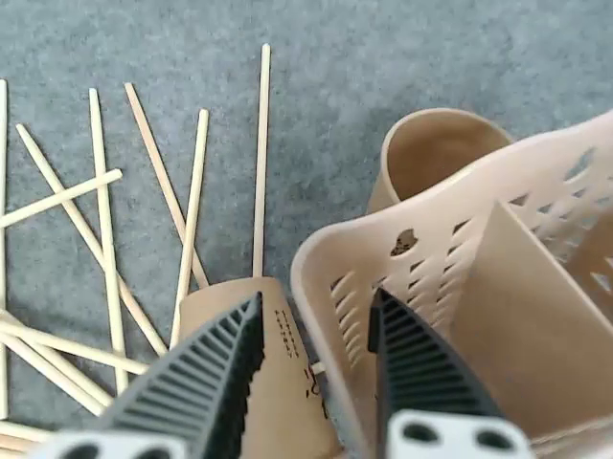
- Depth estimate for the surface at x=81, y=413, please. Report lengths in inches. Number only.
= 9.0
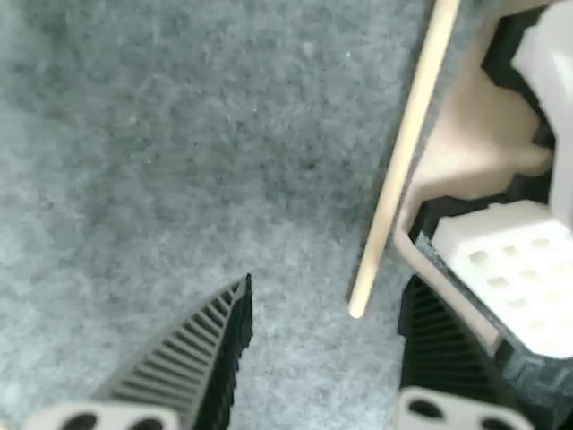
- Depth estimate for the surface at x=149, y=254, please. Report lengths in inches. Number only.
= 5.4
